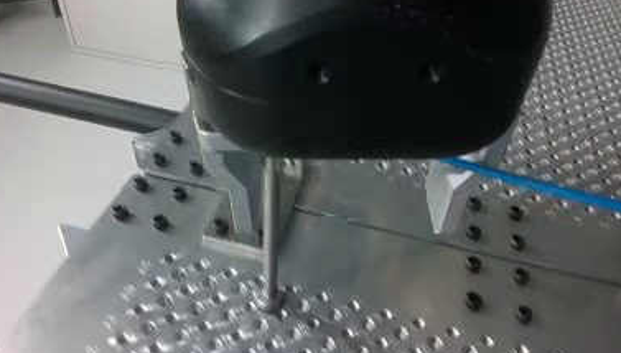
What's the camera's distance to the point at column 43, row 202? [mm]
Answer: 1321 mm
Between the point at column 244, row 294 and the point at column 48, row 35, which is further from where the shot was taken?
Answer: the point at column 48, row 35
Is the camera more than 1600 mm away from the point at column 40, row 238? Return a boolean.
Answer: false
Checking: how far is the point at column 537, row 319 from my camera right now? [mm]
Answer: 309 mm
